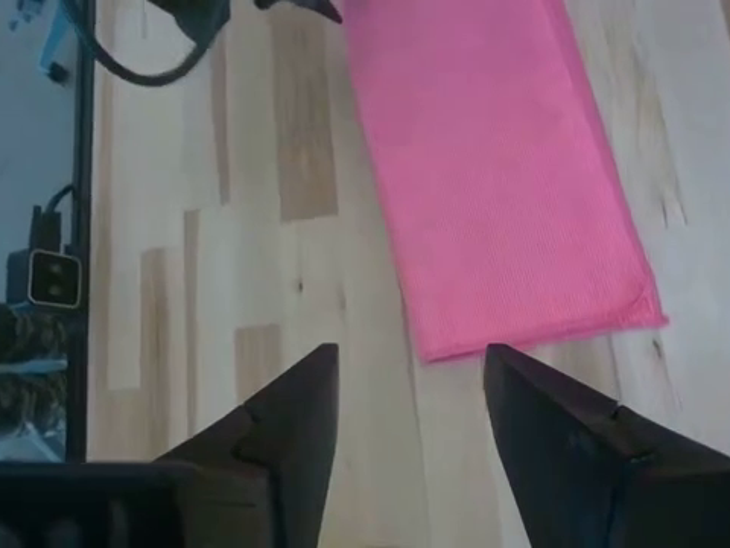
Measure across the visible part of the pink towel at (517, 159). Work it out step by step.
Actual size ≈ 14.4 cm
Opposite edges: (381, 192), (606, 138)
Size in the image = √((606 - 381)² + (192 - 138)²) = 231 px
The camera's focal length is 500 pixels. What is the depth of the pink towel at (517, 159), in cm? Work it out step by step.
Depth = focal length · actual size / size in the image = 500 · 14.4 / 231 = 31.2 cm
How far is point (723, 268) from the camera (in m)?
0.281
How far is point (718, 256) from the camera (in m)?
0.283
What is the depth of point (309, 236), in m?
0.365
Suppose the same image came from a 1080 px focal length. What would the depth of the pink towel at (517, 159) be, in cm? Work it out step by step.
Depth = focal length · actual size / size in the image = 1080 · 14.4 / 231 = 67.3 cm
